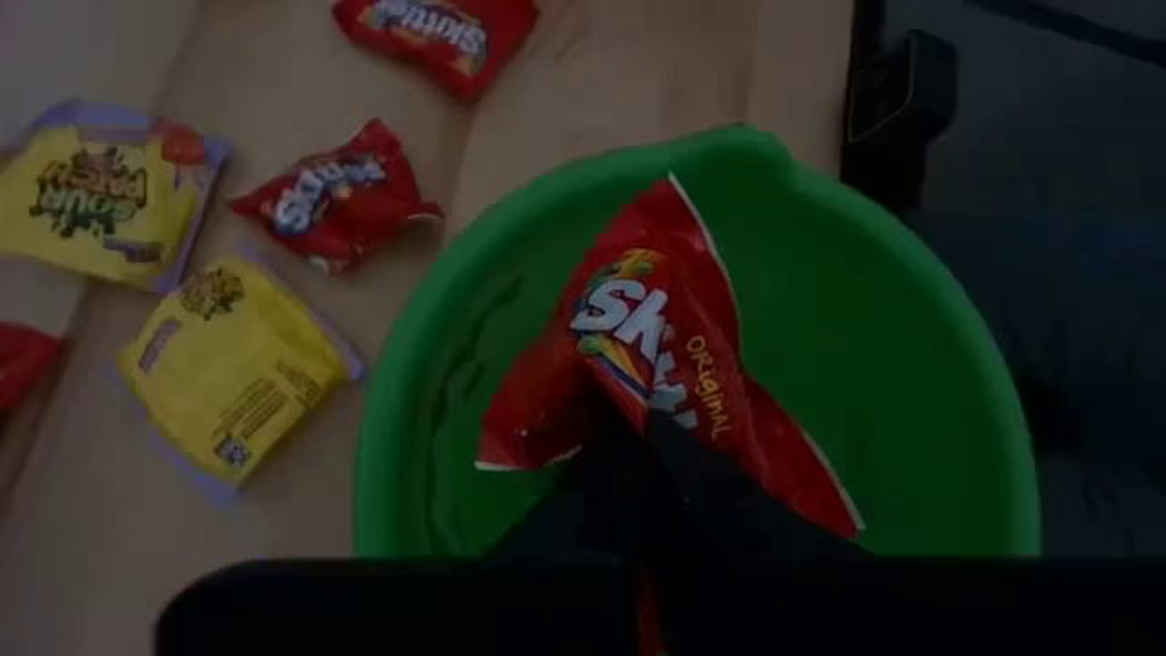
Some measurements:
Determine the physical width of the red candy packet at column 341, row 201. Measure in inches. 2.5 inches
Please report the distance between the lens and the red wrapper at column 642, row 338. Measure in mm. 105 millimetres
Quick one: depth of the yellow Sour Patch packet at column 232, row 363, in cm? 23.4 centimetres
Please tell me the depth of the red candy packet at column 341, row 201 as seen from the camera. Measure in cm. 24.7 centimetres
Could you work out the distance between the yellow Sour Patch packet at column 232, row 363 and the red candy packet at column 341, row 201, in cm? 7.9 centimetres
